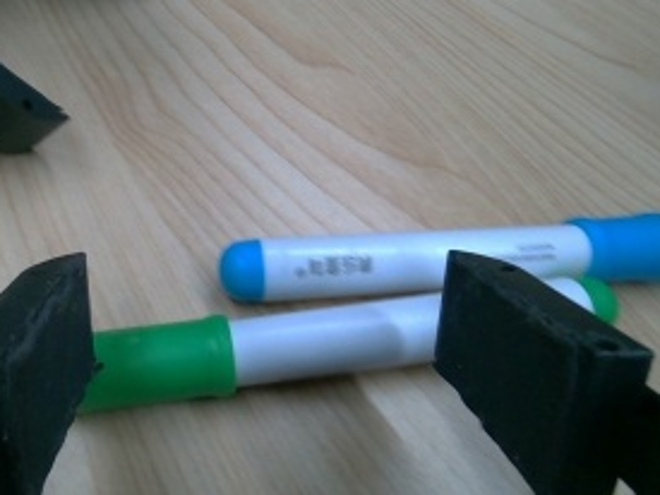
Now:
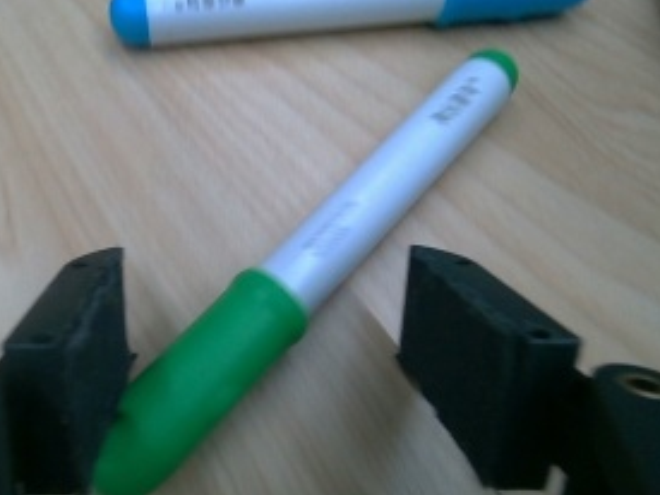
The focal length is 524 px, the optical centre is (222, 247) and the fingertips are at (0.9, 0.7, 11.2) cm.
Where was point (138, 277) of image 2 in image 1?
out of view
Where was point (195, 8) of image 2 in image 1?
[318, 274]
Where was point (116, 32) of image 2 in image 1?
[225, 286]
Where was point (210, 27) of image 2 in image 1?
[331, 292]
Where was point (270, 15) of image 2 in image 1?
[393, 279]
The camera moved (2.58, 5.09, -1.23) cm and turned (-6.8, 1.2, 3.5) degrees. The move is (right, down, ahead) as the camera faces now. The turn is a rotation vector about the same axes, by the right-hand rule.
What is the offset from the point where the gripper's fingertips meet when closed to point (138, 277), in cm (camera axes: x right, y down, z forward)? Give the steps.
In image 1: out of view, so can't triangulate
Depth ≈ 11.3 cm
Right of the camera = (x − centre x) × depth / focal length = (138 − 222) × 11.3 / 524 = -1.8 cm
Down from the camera = (y − centre y) × depth / focal length = (277 − 247) × 11.3 / 524 = 0.6 cm
Offset = (right, down, depth) − fingertips = (-1.8, 0.6, 11.3) − (0.9, 0.7, 11.2) = (-2.7, -0.1, 0.1) cm
Between the fingers? maybe
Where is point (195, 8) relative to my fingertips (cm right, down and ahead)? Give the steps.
In image 1: (318, 274)
Lens distortion: small
Without the rotation = (318, 274) rotated by (6.8, -1.2, -3.5) degrees = (306, 206)
Parallax in y = 206 − 8 = 198 px
Pixels from centre = 206 − 247 = -41 px
Depth = (focal length × move down − pixels from centre × move ahead) / parallax = (524 × 5.09 − (-41) × (-1.23)) / 198 = (2667.16 − 50.43) / 198 = 2616.73 / 198 = 13.2 cm
Right of the camera = (x − centre x) × depth / focal length = (195 − 222) × 13.2 / 524 = -0.7 cm
Down from the camera = (y − centre y) × depth / focal length = (8 − 247) × 13.2 / 524 = -6.0 cm
Offset = (right, down, depth) − fingertips = (-0.7, -6.0, 13.2) − (0.9, 0.7, 11.2) = (-1.6, -6.7, 2.0) cm
Between the fingers? no
